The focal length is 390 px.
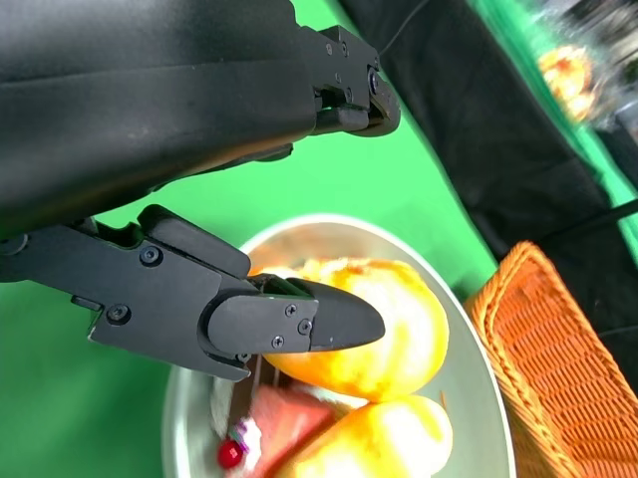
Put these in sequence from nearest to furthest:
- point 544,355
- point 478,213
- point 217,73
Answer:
1. point 217,73
2. point 544,355
3. point 478,213

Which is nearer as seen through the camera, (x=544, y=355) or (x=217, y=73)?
(x=217, y=73)

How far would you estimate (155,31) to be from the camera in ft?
0.231

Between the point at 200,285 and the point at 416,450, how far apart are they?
136 millimetres

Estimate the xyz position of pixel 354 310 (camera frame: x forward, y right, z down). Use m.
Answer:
(0.142, 0.010, 0.025)

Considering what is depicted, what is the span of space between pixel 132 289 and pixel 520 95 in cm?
80.3

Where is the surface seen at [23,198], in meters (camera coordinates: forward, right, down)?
(0.061, -0.048, -0.007)

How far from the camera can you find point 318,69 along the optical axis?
0.128 meters

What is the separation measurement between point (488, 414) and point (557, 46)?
0.770m

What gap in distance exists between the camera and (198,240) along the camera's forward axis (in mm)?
108

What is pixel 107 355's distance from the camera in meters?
0.208

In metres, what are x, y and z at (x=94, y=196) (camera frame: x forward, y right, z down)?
(0.069, -0.041, -0.008)

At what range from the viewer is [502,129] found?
2.515 ft

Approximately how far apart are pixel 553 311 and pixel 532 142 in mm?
447

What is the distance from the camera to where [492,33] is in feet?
2.339

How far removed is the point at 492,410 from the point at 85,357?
0.841ft

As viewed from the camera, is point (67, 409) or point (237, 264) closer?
point (237, 264)

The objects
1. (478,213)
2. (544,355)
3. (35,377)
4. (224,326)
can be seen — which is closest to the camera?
(224,326)

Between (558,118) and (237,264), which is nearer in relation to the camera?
(237,264)

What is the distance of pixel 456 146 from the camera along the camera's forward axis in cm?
82.8

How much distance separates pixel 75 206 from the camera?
2.69 inches

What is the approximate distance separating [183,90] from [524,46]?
85.1cm

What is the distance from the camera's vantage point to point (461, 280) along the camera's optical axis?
44.8 cm
